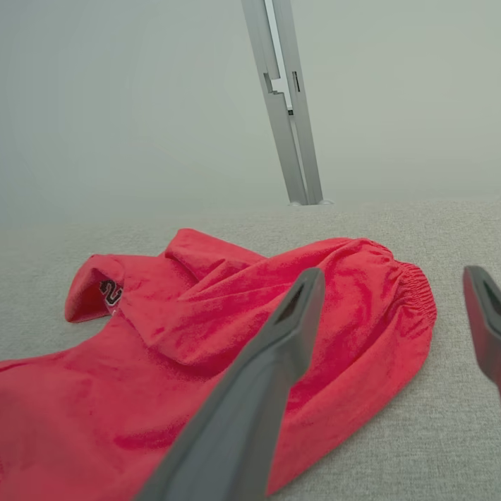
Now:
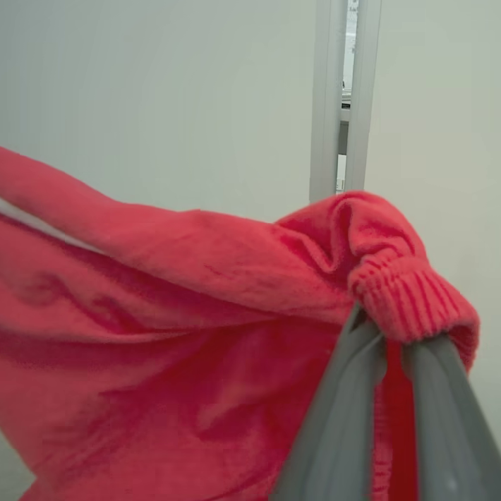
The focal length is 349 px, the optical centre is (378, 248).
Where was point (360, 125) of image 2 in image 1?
out of view
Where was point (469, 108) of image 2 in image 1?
out of view
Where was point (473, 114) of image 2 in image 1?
out of view
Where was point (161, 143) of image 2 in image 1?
out of view
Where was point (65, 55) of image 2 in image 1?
out of view
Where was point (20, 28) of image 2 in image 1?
out of view
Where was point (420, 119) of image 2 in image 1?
out of view
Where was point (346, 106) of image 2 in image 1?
out of view
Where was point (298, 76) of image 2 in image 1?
out of view
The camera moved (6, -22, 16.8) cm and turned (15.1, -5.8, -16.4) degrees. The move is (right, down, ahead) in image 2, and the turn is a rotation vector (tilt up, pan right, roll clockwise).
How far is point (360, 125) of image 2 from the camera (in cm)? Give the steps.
Same point in image 1: out of view, so can't triangulate
Depth by eye ≈ 48.5 cm
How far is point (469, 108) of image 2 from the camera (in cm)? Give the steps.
Same point in image 1: out of view, so can't triangulate
Depth by eye ≈ 44.6 cm
